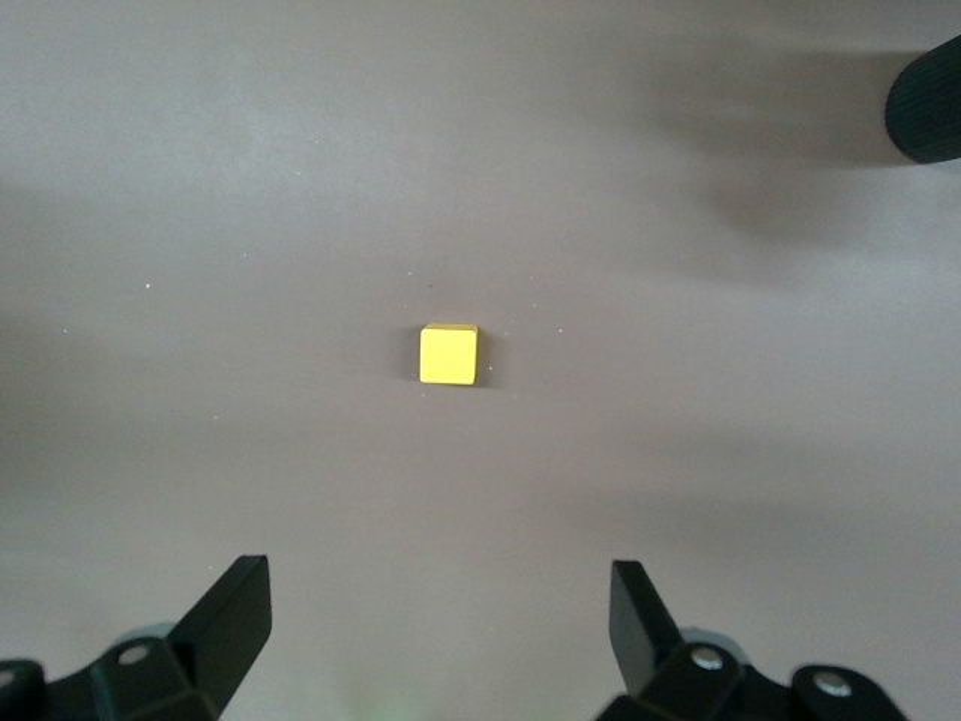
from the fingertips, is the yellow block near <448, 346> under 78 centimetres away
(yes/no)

Yes

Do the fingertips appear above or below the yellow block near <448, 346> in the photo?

Below

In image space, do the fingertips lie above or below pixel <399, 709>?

Above

